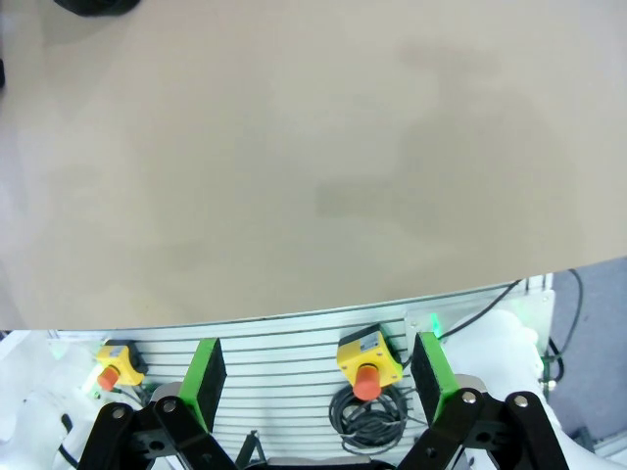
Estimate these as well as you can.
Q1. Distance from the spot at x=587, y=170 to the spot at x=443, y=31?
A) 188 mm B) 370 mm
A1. A

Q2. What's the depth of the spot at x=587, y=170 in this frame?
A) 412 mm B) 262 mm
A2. B

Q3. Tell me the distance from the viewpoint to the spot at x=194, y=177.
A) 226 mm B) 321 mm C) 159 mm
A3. B

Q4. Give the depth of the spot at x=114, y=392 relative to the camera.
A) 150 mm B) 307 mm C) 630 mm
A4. C

